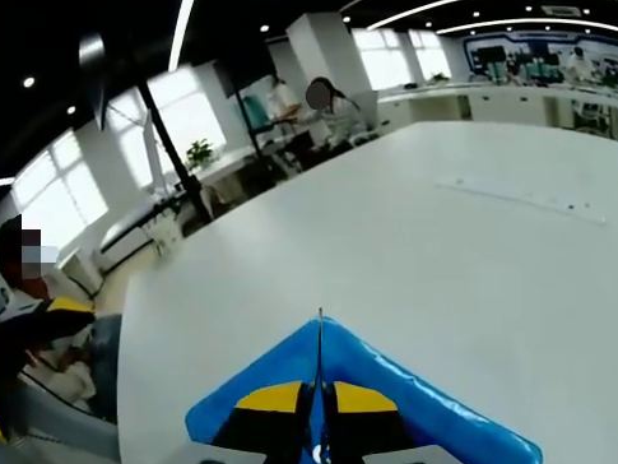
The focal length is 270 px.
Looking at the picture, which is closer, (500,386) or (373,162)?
(500,386)

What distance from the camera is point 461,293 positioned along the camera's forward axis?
0.211 metres

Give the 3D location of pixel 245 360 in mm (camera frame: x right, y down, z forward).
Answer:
(-61, 121, 230)

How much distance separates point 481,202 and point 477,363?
0.260 m

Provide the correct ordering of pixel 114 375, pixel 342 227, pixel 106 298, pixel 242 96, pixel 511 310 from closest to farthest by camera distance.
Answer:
pixel 511 310, pixel 342 227, pixel 114 375, pixel 242 96, pixel 106 298

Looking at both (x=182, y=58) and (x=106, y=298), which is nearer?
(x=106, y=298)

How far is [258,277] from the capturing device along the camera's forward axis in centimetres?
35.7

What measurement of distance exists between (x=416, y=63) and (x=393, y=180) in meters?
6.292

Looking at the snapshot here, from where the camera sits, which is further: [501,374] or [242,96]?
[242,96]

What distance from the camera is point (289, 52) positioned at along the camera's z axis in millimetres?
3987

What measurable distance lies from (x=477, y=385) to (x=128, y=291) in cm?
63.8

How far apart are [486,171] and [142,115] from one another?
4.397 meters

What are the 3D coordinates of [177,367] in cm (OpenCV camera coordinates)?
(-14.7, 14.7, 24.5)

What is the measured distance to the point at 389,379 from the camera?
0.125 m

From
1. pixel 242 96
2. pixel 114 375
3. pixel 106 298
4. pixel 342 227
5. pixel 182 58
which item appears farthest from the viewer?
pixel 182 58

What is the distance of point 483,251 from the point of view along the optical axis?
0.244 meters

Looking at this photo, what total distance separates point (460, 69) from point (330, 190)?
724.3cm

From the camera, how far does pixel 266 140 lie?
6.998ft

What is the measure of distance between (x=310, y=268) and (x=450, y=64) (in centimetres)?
719.4

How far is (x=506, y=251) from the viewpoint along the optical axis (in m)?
0.228

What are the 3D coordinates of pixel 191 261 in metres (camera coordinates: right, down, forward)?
(-0.232, 0.056, 0.494)

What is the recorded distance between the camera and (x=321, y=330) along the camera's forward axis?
17.2 centimetres

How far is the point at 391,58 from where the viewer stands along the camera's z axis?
4620 millimetres
